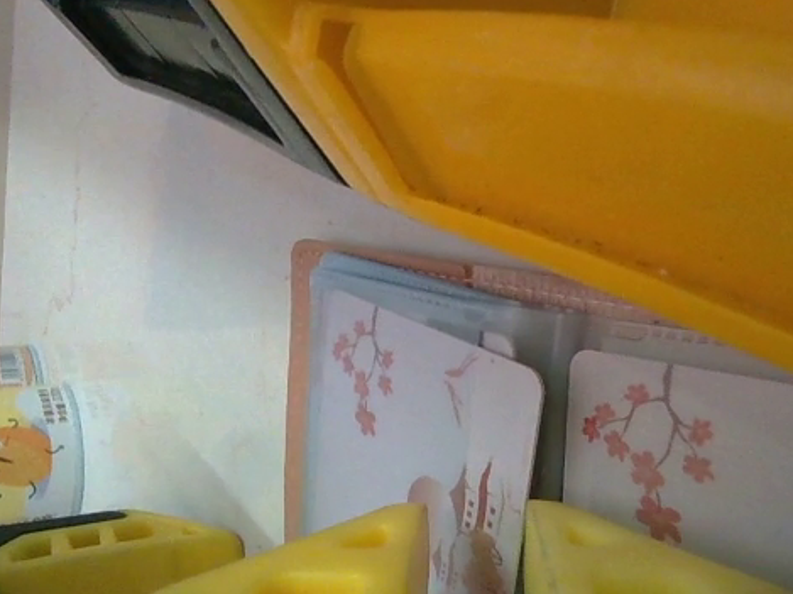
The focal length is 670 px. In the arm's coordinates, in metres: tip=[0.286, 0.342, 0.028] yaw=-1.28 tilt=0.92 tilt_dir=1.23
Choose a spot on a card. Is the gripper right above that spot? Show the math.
Card: pixel (425, 417)
Spot straight below the gripper: (551, 514)
Error right in the image ≈ -0.028 m
Error up in the image ≈ 0.012 m
Image right, in the arm's axes = (cos(yaw), sin(yaw)) = (cos(-1.28), sin(-1.28)) = (0.287, -0.958)
Image up, in the arm's axes = (-sin(yaw), cos(yaw)) = (0.958, 0.287)
Move = error right * image right + error up * image up = -0.028 * (0.287, -0.958) + 0.012 * (0.958, 0.287) = (0.003, 0.030) m
New position = tip + move = (0.286, 0.342) + (0.003, 0.030) = (0.289, 0.372) m
Length of the move = sqrt(0.003^2 + 0.030^2) = 0.030 m
Lined up (within 0.02 m)? 0.030 >= 0.02, so no
